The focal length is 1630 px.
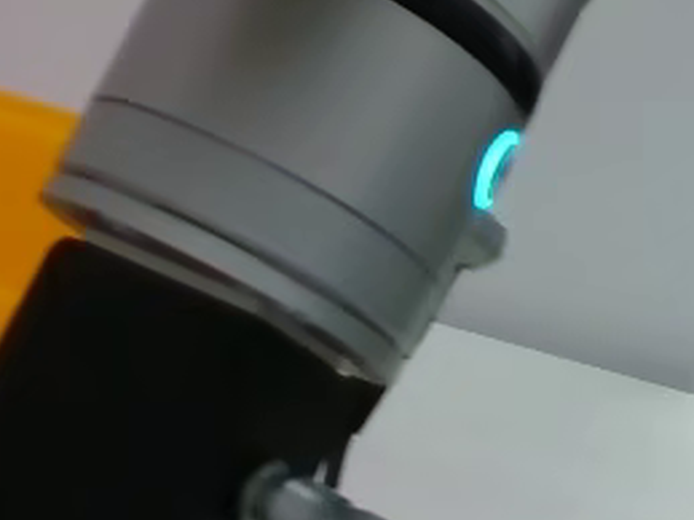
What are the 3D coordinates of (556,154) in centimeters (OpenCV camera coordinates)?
(10.4, -5.3, 80.5)

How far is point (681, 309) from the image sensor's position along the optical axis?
0.81 meters

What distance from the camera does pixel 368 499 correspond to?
579 mm

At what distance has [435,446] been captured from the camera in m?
0.65

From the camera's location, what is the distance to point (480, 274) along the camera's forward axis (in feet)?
2.70

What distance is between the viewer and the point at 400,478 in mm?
605

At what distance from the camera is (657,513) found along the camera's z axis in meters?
0.62

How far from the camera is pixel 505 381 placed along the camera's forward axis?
743mm

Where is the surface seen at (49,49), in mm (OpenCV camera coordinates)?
(-152, -108, 853)

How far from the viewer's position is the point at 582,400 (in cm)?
74.0

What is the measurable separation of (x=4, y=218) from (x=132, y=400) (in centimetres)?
32.3

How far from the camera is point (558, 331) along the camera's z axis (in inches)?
32.31

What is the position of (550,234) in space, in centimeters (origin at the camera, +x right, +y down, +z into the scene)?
(10.2, -1.3, 81.3)
